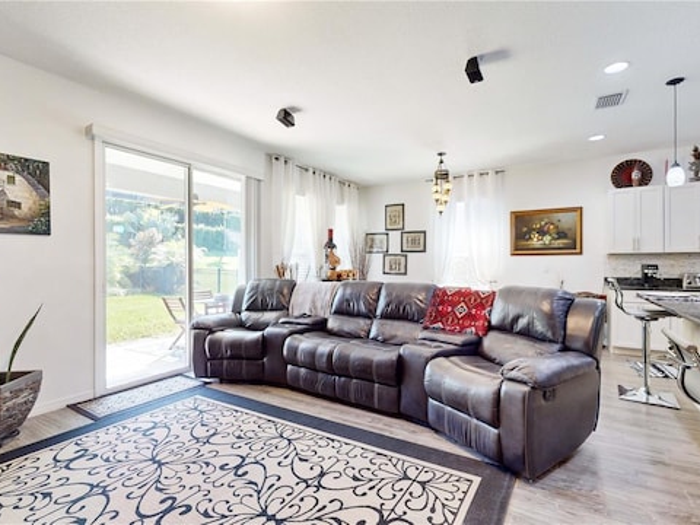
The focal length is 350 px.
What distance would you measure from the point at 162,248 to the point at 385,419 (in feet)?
9.48

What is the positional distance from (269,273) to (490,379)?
3.52 metres

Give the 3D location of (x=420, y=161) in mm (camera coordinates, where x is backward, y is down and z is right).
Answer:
(-5299, -1536, 1094)

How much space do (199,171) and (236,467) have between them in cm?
327

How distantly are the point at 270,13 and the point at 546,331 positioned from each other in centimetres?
276

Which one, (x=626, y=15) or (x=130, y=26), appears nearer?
(x=626, y=15)

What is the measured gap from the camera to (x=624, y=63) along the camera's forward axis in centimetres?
252

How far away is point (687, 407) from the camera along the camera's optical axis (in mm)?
2745

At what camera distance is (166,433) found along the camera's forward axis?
2.57 metres

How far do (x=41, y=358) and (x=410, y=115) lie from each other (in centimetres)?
391

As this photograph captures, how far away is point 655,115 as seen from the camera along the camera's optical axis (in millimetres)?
3427

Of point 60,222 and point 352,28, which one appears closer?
point 352,28

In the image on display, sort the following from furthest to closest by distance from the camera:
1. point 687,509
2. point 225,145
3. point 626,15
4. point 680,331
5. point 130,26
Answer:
point 225,145
point 680,331
point 130,26
point 626,15
point 687,509

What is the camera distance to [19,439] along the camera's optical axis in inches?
100

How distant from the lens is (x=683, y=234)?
4.23 metres

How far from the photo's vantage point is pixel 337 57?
8.64 feet

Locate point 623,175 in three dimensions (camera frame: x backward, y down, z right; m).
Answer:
(-4.69, -1.21, 3.83)

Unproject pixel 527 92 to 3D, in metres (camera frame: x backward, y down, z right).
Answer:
(-3.05, -1.51, 1.59)

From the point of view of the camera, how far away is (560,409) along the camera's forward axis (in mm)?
1967

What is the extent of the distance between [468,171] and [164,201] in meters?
4.48

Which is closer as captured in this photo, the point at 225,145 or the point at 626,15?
the point at 626,15

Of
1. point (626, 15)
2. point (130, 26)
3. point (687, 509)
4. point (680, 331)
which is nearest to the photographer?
point (687, 509)

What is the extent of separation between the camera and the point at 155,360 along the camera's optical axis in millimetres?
4050
